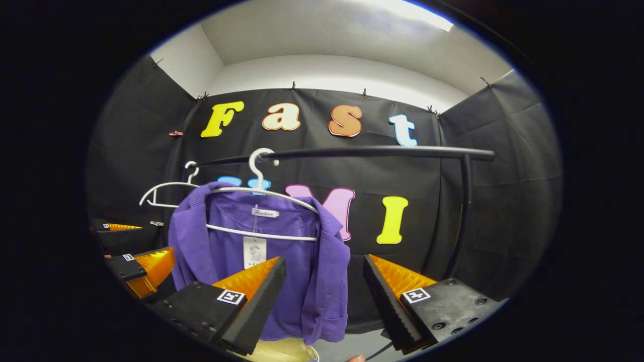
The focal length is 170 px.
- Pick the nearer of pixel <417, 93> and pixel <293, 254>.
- Pixel <293, 254>.
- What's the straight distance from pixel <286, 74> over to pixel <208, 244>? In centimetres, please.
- 155.4 centimetres.
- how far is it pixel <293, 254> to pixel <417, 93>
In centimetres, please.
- 180.6 centimetres.
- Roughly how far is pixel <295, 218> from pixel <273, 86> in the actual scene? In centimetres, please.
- 127.1 centimetres.
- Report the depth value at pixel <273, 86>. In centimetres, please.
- 103.9 centimetres.
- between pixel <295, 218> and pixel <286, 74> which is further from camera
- Pixel <286, 74>.
